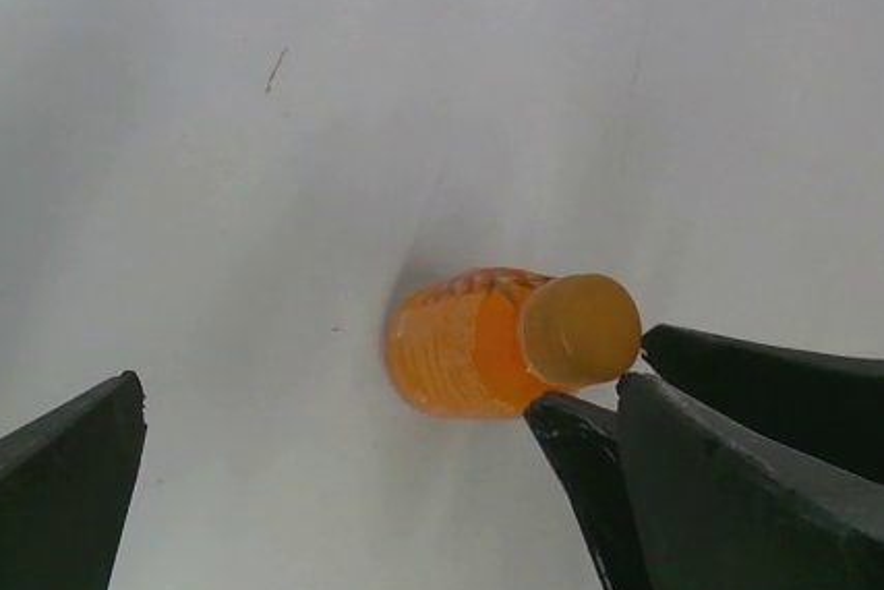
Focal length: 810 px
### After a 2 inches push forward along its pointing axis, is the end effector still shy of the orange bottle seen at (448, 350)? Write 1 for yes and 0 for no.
1

